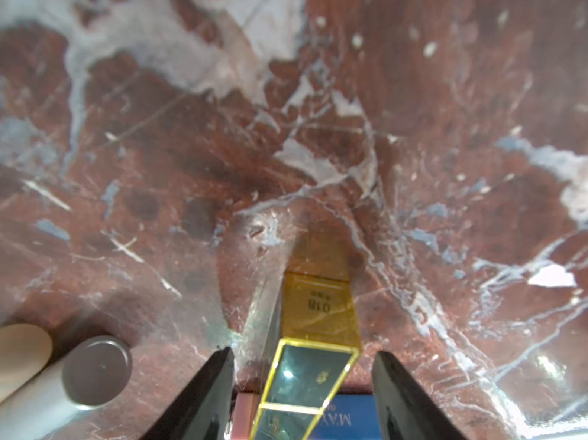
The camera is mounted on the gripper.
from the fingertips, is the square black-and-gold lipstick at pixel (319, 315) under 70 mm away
yes
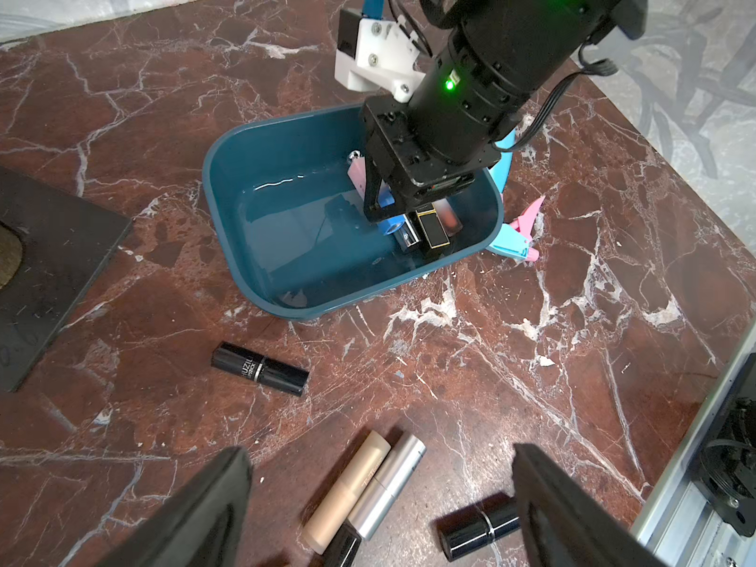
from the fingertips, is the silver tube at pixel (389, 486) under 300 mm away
yes
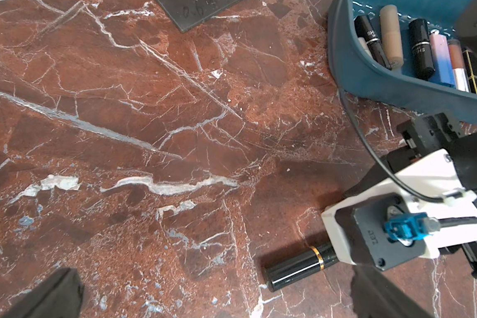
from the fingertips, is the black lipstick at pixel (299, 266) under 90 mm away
no
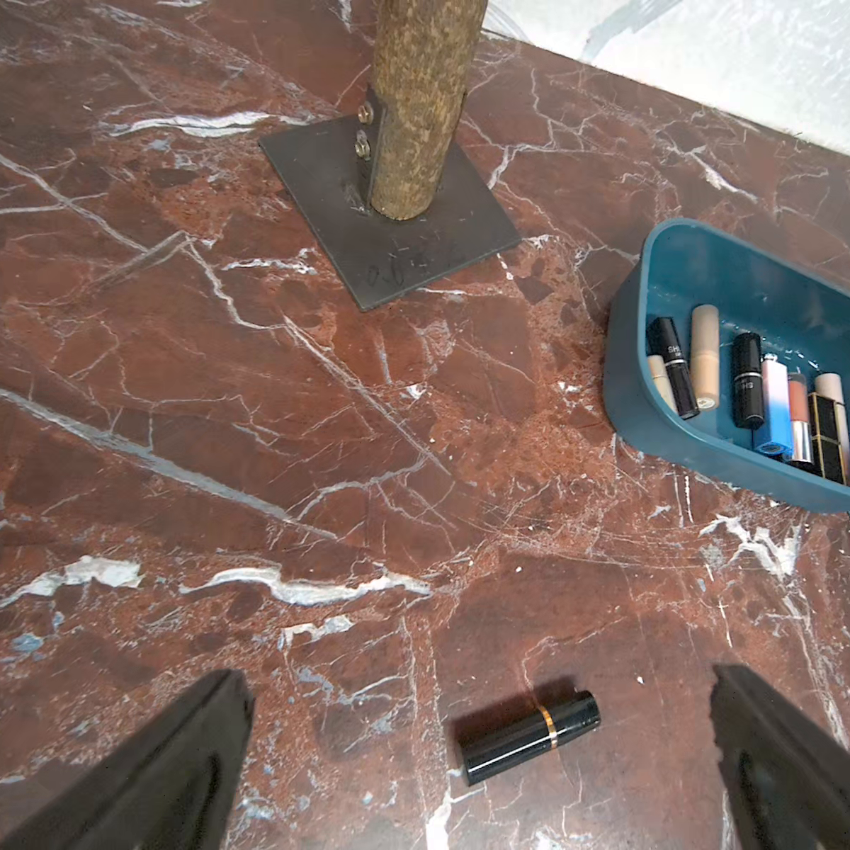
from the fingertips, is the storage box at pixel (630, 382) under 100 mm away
no
